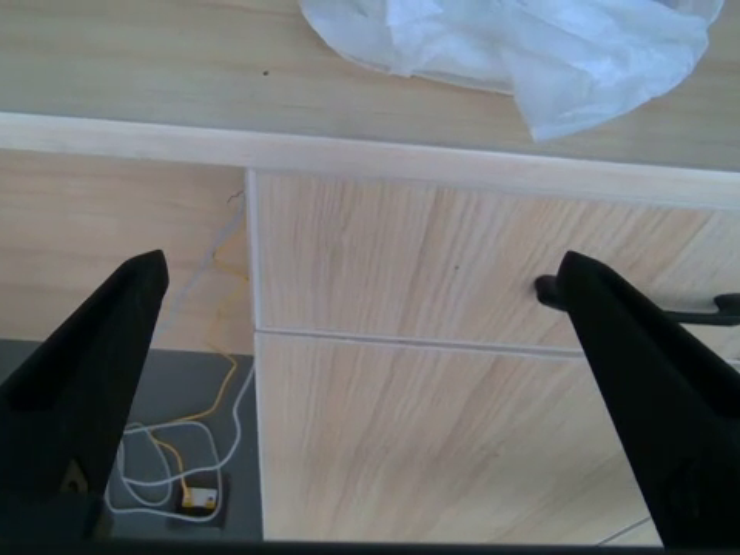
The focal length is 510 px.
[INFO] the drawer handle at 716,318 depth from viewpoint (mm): 309
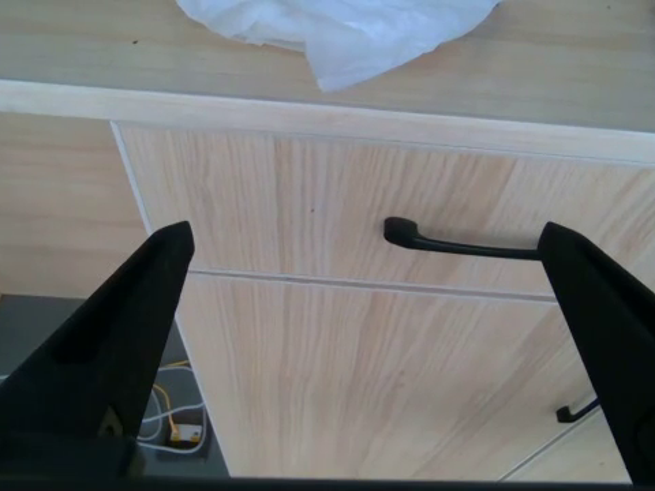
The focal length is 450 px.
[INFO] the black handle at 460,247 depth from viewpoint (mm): 299
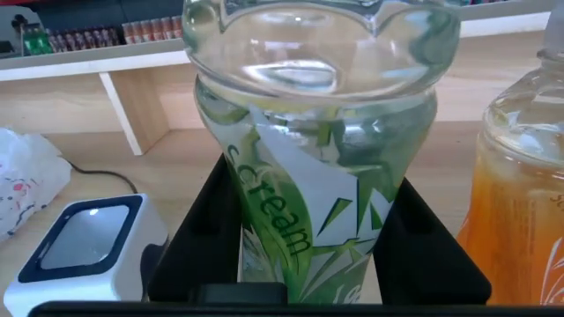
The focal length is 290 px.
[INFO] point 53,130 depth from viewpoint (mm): 696
